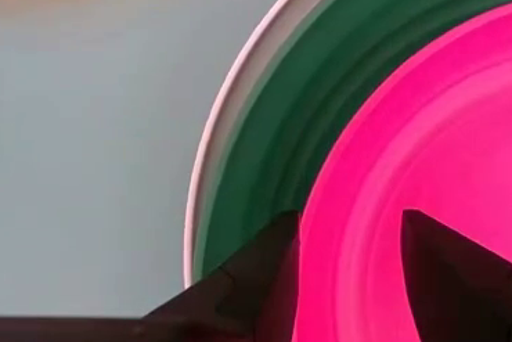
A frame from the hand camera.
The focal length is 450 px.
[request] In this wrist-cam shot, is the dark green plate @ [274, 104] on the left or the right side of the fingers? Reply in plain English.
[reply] The dark green plate @ [274, 104] lies to the gripper's left.
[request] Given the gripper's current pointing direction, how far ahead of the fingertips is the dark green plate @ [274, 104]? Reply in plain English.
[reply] Only counting the approach direction, the dark green plate @ [274, 104] is forward of the fingertip plane by 1.4 inches.
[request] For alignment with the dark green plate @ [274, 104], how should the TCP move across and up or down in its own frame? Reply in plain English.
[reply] In the tool frame, pointing the fingers straight at the dark green plate @ [274, 104] calls for a shift of 0.8 inches left and 0.9 inches up.
